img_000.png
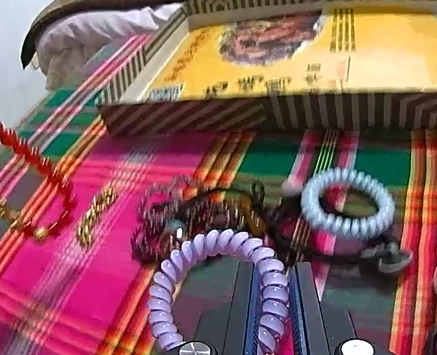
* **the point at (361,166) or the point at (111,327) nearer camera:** The point at (111,327)
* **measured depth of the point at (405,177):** 9 inches
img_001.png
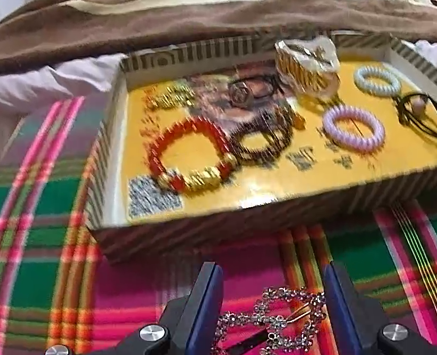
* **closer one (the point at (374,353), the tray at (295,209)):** The point at (374,353)
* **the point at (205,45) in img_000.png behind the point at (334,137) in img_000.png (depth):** 6 inches
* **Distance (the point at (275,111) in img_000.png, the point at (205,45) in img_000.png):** 8 inches
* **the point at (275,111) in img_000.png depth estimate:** 11 inches
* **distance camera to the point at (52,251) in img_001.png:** 8 inches
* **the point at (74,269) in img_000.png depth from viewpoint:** 9 inches
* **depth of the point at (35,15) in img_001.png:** 24 inches
